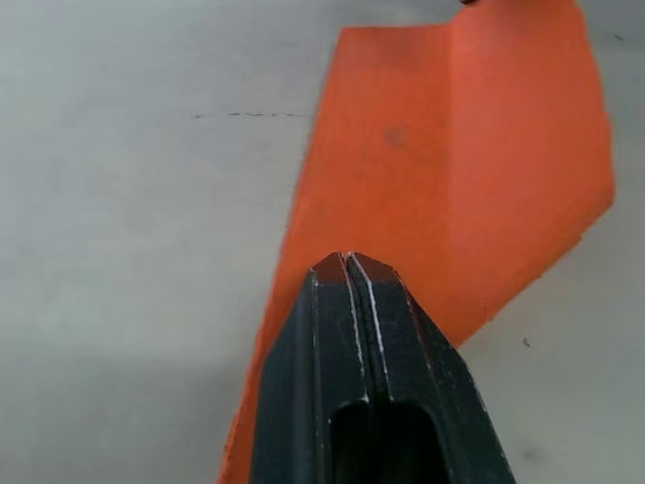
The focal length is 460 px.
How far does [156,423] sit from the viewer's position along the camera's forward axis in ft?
0.287

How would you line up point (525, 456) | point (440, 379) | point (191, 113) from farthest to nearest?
1. point (191, 113)
2. point (525, 456)
3. point (440, 379)

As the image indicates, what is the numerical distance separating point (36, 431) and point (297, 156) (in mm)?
89

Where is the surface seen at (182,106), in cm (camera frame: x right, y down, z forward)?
(-4.2, -4.1, 13.4)

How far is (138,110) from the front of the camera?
133 mm

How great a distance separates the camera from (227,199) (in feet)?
0.389

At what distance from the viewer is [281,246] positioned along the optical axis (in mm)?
113

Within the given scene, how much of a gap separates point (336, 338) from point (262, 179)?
68 millimetres

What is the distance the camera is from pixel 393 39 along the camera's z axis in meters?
0.150

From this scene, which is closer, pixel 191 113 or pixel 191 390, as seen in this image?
pixel 191 390

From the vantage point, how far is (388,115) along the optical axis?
0.126m

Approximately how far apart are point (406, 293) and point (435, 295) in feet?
0.089

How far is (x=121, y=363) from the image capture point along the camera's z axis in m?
0.094

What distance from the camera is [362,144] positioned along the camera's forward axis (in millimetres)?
122

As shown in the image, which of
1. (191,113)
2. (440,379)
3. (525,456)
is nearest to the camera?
(440,379)

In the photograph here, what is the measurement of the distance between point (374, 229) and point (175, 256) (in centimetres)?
4.8

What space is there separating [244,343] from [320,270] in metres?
0.029

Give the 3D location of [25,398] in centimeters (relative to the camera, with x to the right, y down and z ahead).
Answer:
(-6.0, 3.1, 8.9)

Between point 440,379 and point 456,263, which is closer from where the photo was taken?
point 440,379

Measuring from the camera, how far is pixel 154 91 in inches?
5.39

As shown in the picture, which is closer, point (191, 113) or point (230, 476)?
point (230, 476)

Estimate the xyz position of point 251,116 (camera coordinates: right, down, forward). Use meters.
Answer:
(-0.021, -0.037, 0.134)

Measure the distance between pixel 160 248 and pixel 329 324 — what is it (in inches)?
2.33
